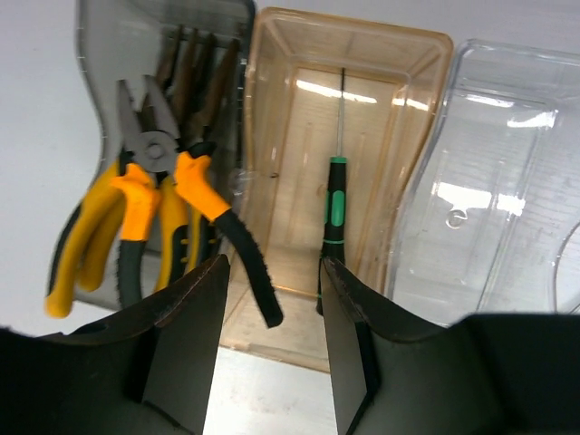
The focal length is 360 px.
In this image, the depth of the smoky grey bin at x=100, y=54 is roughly 22.2 centimetres.
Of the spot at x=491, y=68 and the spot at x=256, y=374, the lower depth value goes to the spot at x=491, y=68.
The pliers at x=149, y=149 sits 17.2 centimetres from the camera.
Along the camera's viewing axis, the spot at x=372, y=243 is 22.2 centimetres out.
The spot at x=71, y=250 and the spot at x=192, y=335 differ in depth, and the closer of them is the spot at x=192, y=335.
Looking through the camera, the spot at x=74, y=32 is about 22.2 centimetres away.
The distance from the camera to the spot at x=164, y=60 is 19.1 centimetres.
